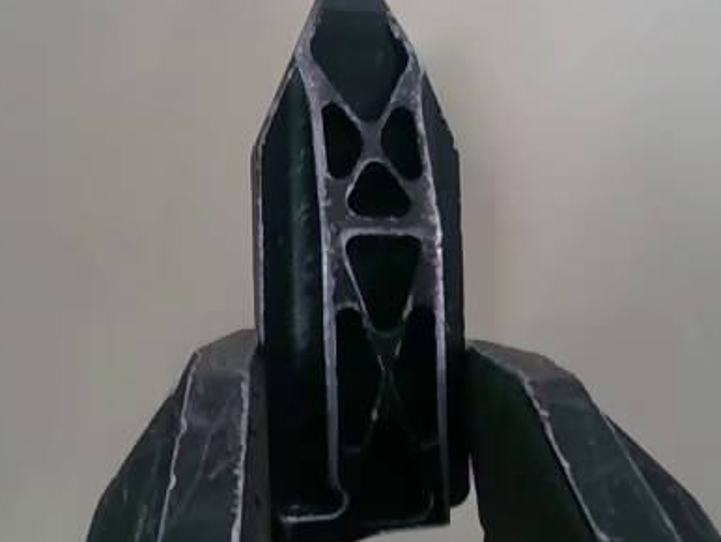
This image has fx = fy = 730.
The real-world distance between pixel [430, 456] and pixel [370, 475] is approximately 0.3 inches.
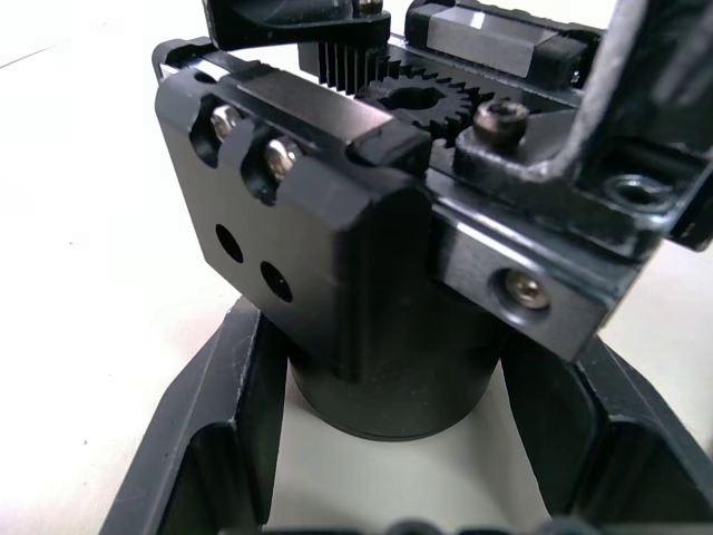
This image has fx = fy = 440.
The real-world distance between pixel [76, 230] and pixel [270, 373] is approximately 3.7 inches.
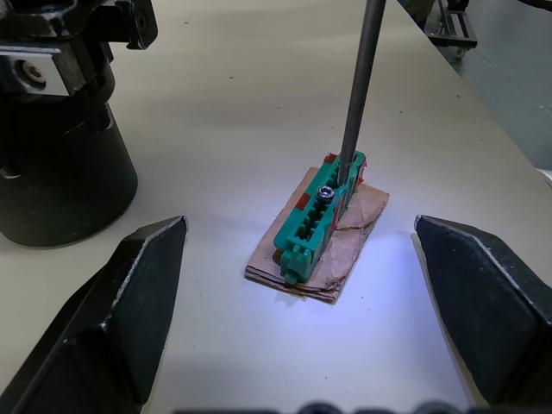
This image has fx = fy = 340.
The real-world distance between pixel [327, 382] and pixel [27, 308] is approximately 3.1 inches.
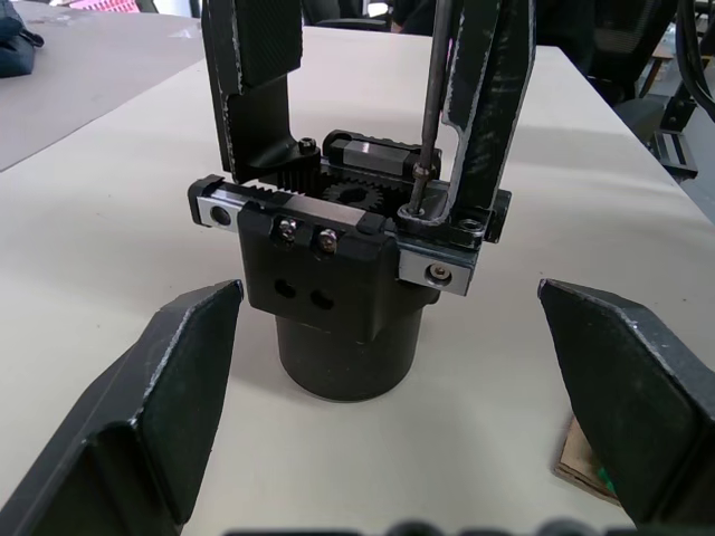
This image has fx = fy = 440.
The real-world distance between pixel [400, 277] and pixel [212, 28] is approximately 2.7 inches.
